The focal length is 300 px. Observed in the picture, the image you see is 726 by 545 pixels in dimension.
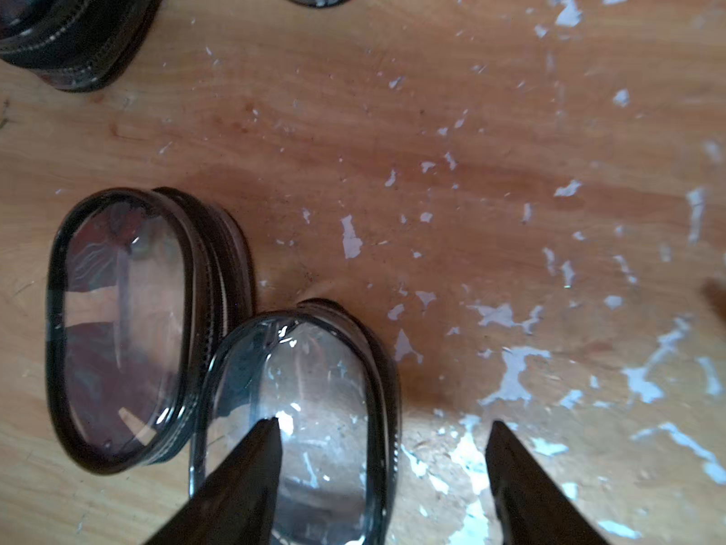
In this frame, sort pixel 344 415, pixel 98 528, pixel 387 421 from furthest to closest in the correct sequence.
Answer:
pixel 98 528 > pixel 344 415 > pixel 387 421

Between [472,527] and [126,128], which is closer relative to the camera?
[472,527]

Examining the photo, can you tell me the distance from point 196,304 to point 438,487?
12.7 cm

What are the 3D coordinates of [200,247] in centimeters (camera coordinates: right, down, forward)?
(-6.7, -1.0, 13.3)

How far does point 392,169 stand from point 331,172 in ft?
0.099

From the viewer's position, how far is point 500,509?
0.083 m

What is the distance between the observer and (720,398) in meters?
0.117

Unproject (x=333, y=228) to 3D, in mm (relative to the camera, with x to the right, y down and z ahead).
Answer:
(-13, -20, 148)

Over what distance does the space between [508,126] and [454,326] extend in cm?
8.9

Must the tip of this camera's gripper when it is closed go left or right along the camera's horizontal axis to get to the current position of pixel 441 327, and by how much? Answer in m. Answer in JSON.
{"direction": "right", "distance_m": 0.029}

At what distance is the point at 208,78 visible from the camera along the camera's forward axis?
0.161m

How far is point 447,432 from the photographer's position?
0.449 ft

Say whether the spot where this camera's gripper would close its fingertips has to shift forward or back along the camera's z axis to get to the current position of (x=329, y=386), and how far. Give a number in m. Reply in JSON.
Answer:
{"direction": "forward", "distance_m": 0.050}

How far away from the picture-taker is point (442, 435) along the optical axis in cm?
13.7

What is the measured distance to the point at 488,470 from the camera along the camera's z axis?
9.2 cm

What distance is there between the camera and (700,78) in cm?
11.9

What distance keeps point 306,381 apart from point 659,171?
18.1 cm

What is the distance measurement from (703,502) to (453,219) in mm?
150

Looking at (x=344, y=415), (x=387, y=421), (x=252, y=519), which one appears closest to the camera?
(x=252, y=519)

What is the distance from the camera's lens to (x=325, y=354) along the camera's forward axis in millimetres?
148

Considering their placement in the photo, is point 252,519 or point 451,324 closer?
point 252,519

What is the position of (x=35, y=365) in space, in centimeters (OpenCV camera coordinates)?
(-17.2, 4.6, 17.6)

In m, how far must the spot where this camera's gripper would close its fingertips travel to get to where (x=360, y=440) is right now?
0.053

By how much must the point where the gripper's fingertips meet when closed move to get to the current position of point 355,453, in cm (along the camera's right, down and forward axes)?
(-1.0, 3.0, 4.7)

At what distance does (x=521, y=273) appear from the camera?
132 mm

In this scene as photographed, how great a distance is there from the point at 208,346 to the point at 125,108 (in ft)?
0.436
